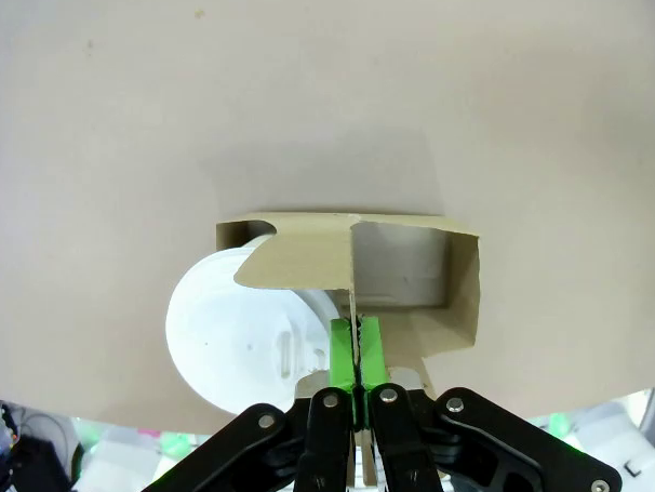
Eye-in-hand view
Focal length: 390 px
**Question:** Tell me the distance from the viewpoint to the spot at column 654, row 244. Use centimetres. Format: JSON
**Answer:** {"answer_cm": 35}

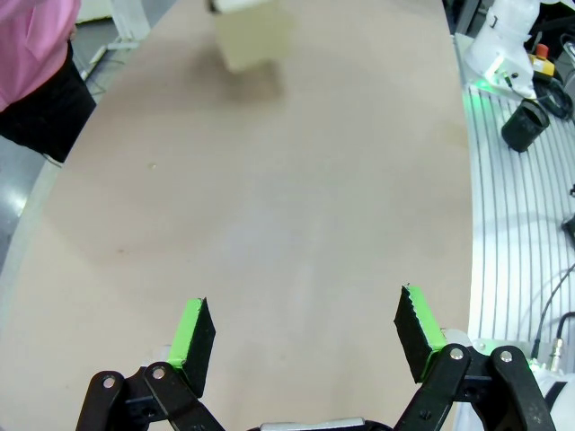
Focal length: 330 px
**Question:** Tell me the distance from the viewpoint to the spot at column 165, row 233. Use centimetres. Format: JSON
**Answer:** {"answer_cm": 39}

